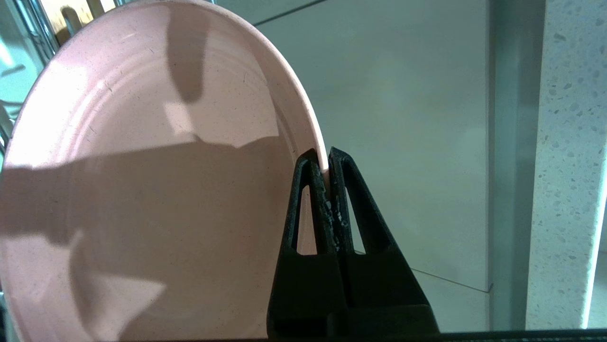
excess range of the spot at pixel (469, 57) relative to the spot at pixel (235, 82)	7.5 cm
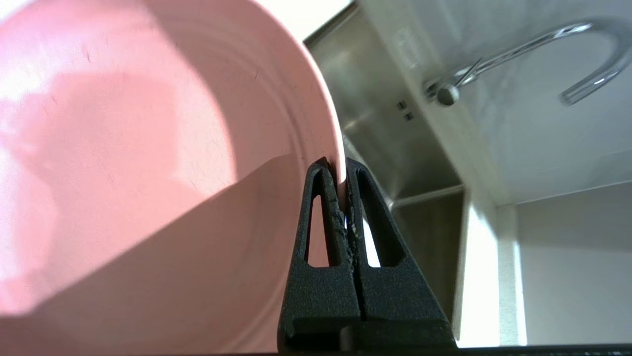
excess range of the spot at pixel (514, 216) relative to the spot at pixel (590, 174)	12.5 cm
